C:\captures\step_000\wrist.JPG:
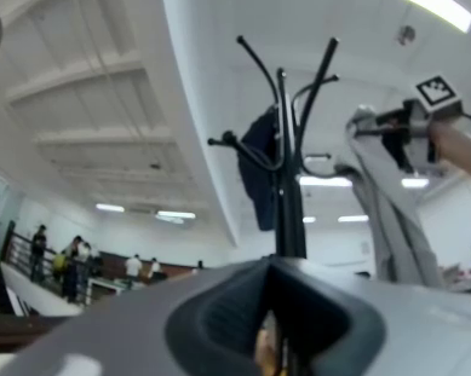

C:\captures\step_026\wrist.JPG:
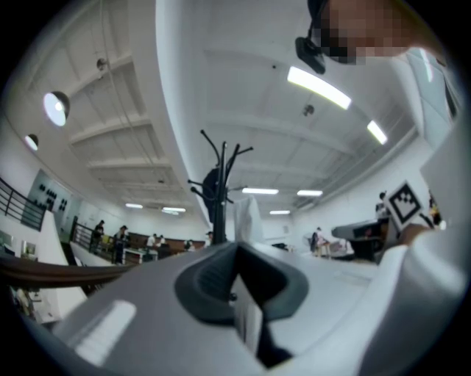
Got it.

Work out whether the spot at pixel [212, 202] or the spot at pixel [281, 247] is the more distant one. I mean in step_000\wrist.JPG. spot at pixel [212, 202]
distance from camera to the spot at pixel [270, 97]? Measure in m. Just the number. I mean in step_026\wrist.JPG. 1.90
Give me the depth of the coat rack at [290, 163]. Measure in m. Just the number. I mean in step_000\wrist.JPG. 0.30
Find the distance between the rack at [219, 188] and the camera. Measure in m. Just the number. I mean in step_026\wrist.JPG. 0.47
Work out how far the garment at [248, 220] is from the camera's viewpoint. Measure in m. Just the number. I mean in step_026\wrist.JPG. 0.37
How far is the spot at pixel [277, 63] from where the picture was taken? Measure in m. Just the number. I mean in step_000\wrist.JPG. 2.15
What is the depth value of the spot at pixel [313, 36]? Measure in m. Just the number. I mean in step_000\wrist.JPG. 1.72
